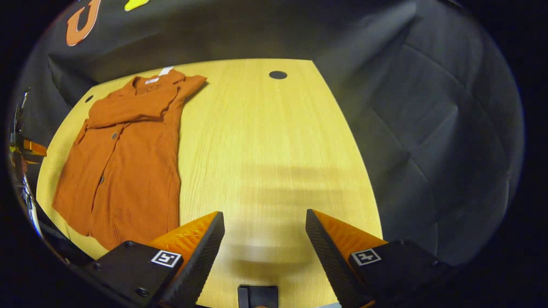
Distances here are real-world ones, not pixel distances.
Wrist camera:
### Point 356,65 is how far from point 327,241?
about 699 mm

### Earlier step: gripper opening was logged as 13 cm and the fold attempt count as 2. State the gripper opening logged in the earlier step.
13 cm

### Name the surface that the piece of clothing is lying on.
A light wood-look tabletop

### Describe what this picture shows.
A wide-angle gripper camera view shows a rust-orange garment laid on the left side of a light wood-look tabletop, with dark material around it and two gripper fingers in the foreground.

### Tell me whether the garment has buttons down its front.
Yes, it does.

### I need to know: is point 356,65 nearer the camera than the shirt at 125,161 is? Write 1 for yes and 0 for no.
0

